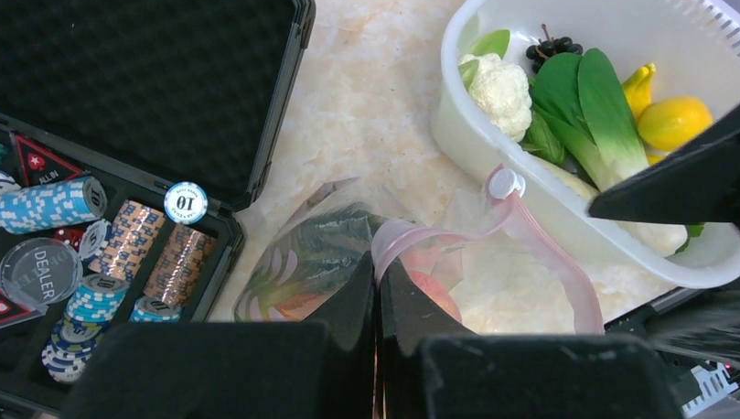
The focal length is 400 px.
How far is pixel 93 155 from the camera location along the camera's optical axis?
1.232 feet

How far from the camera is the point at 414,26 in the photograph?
0.51 metres

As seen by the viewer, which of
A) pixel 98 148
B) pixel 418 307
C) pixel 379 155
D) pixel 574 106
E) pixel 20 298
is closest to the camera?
pixel 418 307

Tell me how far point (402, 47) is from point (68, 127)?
1.229 feet

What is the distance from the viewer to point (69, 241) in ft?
1.17

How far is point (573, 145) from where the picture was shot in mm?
410

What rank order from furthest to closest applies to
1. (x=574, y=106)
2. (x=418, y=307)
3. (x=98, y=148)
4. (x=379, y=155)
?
1. (x=379, y=155)
2. (x=574, y=106)
3. (x=98, y=148)
4. (x=418, y=307)

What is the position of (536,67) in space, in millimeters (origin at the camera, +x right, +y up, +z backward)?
(214, 183, -497)

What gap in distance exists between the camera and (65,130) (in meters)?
0.38

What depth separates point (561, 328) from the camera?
17.92 inches

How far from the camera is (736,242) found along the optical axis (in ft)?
1.16

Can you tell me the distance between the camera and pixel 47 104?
15.00 inches

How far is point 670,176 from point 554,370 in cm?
21.0

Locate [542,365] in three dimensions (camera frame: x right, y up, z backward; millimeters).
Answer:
(14, -13, -31)

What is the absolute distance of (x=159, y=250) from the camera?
36.8 centimetres

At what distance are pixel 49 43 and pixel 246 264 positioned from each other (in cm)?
26.9

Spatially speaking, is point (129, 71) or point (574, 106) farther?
point (574, 106)

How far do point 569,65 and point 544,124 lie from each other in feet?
0.22

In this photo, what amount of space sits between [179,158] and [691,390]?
24.64 inches

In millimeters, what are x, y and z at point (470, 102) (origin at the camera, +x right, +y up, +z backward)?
(85, 90, -331)

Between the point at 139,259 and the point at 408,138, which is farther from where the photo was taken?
the point at 408,138

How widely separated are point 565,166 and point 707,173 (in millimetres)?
269

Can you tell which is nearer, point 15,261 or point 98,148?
point 15,261
